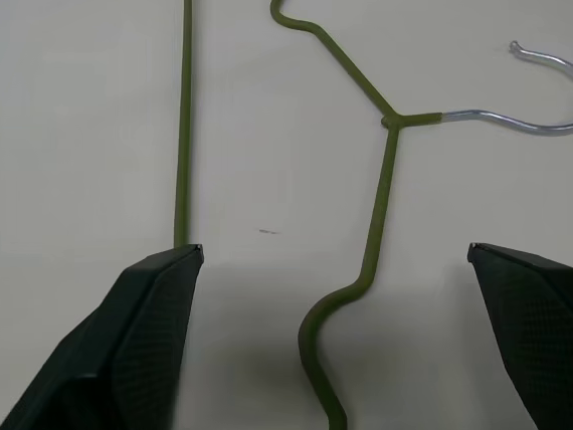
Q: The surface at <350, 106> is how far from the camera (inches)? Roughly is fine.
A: Approx. 7 inches.
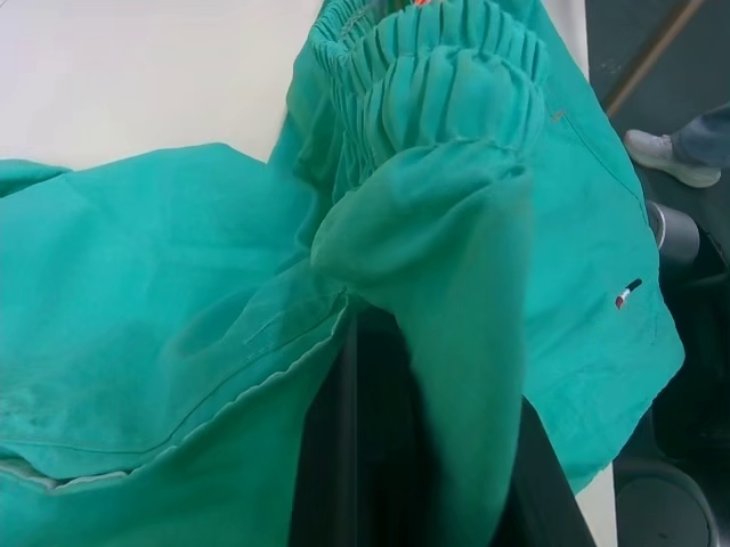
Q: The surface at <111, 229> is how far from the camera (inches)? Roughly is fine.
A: Approx. 8 inches.
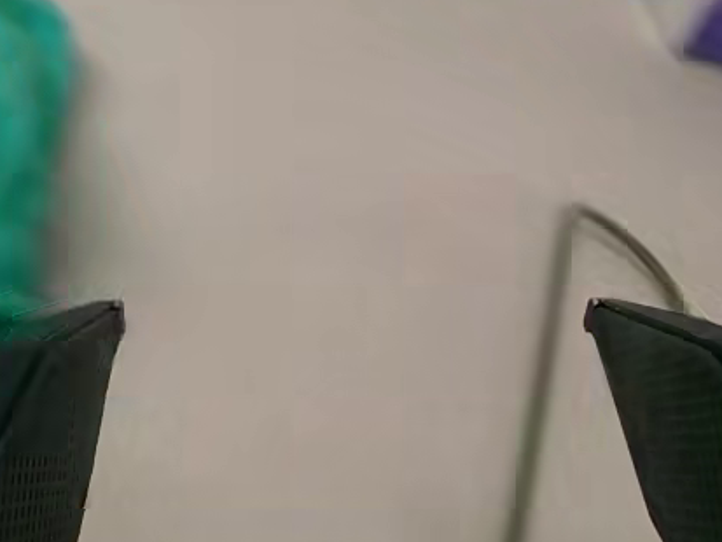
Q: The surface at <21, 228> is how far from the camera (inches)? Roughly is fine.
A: Approx. 7 inches.
